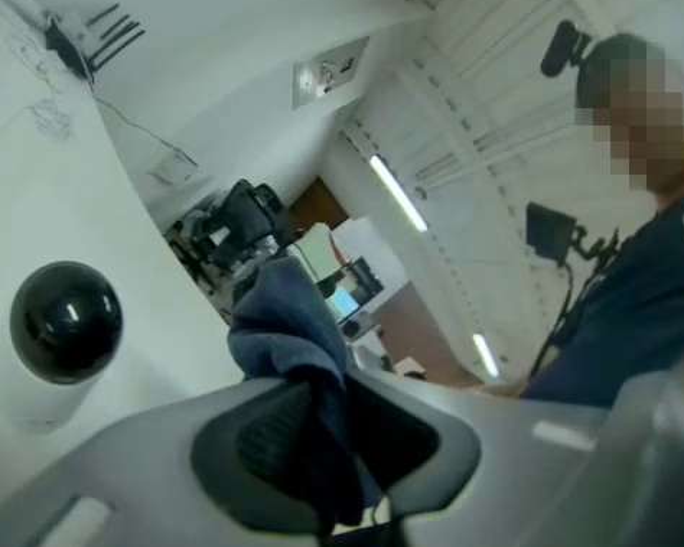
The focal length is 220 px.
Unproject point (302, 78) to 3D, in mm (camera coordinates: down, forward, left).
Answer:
(-1176, 1015, 216)

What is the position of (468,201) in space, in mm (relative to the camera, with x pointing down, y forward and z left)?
(-820, 2286, -1477)

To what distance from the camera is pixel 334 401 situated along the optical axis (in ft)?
0.32

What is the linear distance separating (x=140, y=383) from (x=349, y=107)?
327.3cm

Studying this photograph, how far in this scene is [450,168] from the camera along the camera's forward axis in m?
2.15

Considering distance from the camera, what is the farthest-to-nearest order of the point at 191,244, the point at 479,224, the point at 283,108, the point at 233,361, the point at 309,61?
the point at 479,224
the point at 191,244
the point at 283,108
the point at 309,61
the point at 233,361

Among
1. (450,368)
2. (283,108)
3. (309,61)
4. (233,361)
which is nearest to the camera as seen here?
(233,361)

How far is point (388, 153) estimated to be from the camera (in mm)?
2866

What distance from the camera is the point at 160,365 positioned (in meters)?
0.18

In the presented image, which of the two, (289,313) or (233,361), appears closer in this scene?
(289,313)

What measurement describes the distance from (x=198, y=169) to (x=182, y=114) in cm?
50.3

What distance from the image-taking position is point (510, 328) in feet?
9.92

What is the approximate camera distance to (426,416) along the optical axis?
67mm

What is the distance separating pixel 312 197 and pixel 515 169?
355.9 cm

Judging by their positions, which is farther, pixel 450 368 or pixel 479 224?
pixel 450 368

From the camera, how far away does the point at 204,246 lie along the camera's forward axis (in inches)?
57.68

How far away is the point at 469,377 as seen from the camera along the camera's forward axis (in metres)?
4.41

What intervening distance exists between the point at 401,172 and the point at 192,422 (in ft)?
11.21

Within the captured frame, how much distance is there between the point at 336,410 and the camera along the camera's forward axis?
3.87 inches

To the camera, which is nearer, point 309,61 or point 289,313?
point 289,313

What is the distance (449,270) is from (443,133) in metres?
2.49

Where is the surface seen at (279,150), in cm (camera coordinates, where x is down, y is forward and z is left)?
(-121.4, 189.6, 60.4)

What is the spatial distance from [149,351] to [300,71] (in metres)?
1.46
